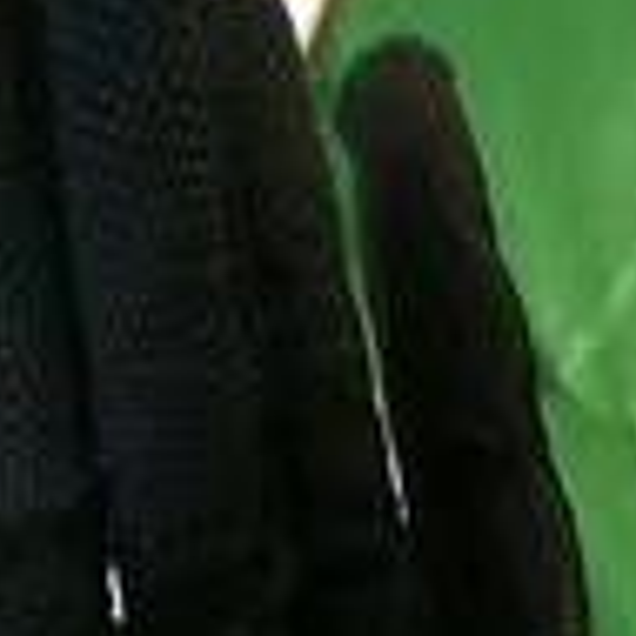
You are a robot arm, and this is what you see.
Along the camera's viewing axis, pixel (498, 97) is 1.23 m out.
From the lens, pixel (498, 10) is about 1.20 m away.
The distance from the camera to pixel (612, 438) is 1.34 m.
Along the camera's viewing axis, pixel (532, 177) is 1.25 m out.
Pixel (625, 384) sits 1.29 m from the camera.
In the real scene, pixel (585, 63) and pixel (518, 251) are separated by 0.20 m, point to point.
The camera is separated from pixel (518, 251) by 1.28 m.
